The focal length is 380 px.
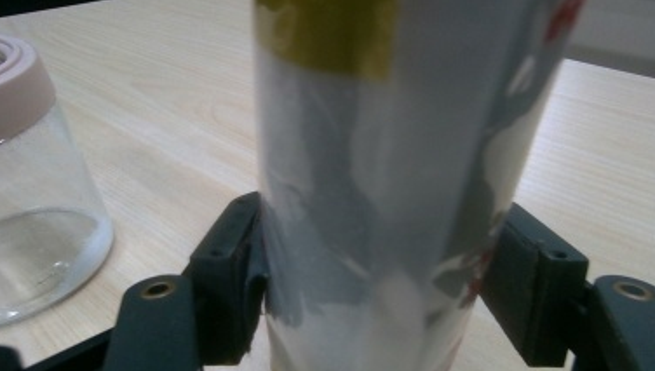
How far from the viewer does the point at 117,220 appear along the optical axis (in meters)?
0.20

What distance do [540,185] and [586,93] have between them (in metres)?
0.17

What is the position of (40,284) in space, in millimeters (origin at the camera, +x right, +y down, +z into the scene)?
(-114, 40, 151)

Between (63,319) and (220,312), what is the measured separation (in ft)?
0.43

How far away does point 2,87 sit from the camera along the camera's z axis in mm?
119

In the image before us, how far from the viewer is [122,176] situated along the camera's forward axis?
0.23 metres

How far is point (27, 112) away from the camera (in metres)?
0.13

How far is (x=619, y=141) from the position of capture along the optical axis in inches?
10.85

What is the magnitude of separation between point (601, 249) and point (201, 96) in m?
0.29

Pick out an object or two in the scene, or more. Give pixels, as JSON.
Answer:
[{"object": "pouch", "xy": [384, 199]}]

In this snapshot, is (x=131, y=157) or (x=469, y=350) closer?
(x=469, y=350)

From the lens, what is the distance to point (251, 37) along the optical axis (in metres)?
0.43

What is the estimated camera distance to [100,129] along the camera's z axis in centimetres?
27.4

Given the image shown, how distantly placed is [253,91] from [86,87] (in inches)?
5.60

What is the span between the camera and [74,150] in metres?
0.15

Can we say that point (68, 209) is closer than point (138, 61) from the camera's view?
Yes

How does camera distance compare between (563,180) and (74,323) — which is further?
(563,180)

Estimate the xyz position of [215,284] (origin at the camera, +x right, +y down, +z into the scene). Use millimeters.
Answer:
(-20, 18, 69)
